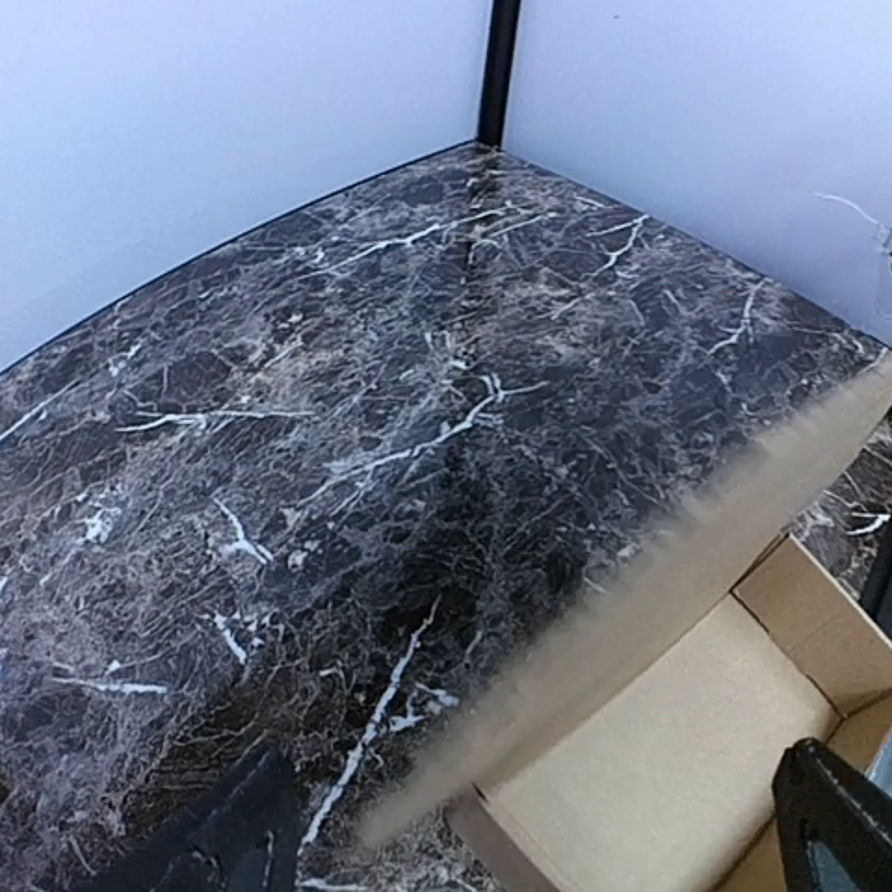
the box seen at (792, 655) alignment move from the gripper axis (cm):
right: 12.5 and down: 12.1
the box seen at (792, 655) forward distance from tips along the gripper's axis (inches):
6.2
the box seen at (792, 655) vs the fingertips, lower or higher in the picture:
higher
